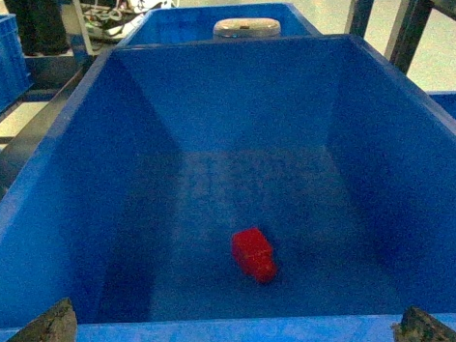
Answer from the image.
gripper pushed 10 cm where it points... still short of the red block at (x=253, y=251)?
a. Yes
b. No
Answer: a.
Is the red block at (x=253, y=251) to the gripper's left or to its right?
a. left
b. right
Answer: b.
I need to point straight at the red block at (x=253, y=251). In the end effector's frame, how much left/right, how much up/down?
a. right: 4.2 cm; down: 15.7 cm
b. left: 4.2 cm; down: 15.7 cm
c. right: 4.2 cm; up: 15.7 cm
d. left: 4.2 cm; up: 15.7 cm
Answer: a.
